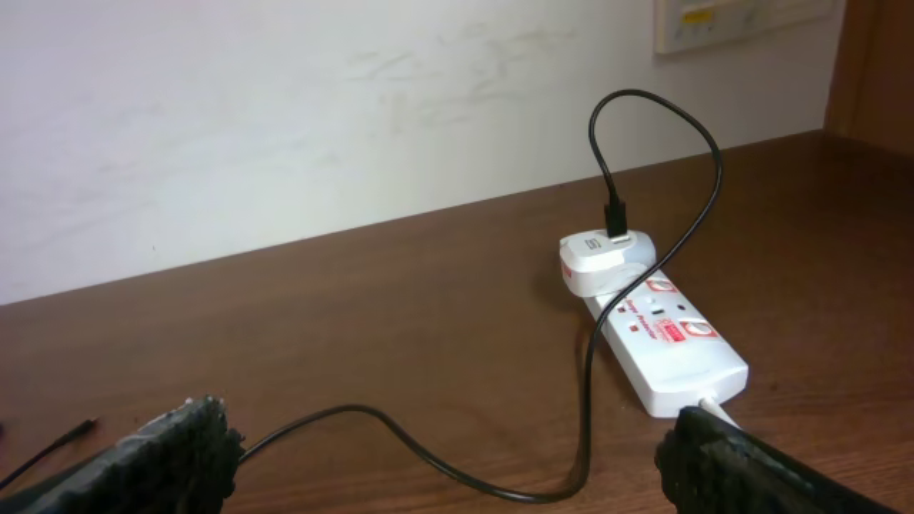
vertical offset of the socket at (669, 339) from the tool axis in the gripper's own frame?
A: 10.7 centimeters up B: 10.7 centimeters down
B
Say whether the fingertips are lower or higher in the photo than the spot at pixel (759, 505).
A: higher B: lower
A
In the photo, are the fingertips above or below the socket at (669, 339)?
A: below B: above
A
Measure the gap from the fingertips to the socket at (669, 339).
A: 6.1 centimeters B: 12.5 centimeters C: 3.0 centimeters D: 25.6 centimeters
D
